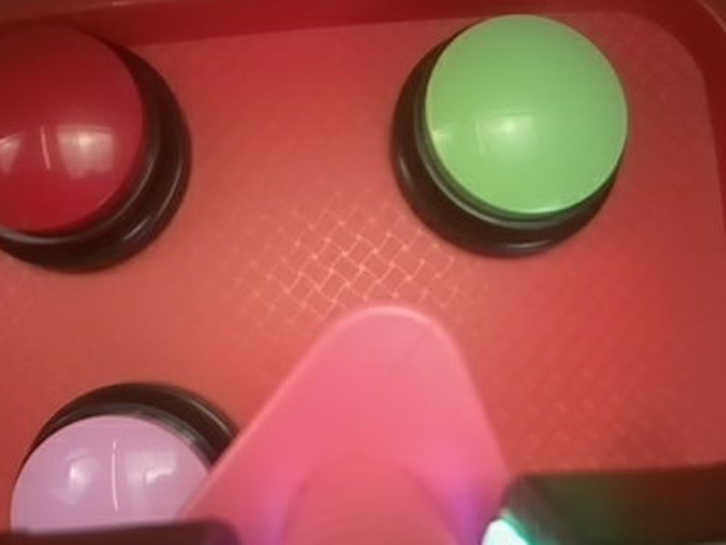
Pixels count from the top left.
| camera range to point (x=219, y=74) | 24.0 centimeters |
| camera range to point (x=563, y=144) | 20.6 centimeters |
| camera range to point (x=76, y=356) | 22.3 centimeters |
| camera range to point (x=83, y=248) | 21.4 centimeters |
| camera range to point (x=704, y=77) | 25.0 centimeters |
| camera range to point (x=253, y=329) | 22.5 centimeters |
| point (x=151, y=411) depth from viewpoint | 19.7 centimeters |
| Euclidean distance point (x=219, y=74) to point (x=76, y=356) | 12.0 centimeters |
